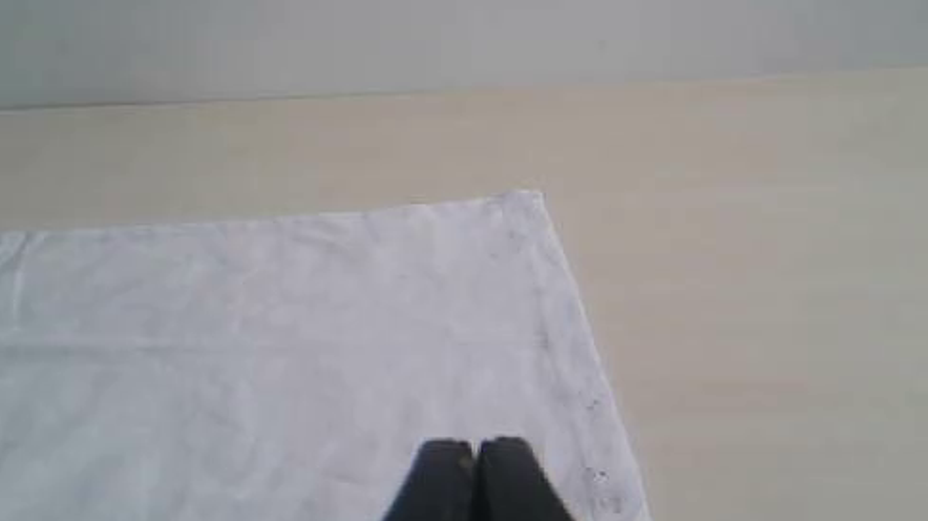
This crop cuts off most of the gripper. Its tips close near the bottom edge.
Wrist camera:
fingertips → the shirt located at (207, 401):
30.7 cm.
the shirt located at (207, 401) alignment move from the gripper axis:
11.0 cm left, then 12.9 cm down.
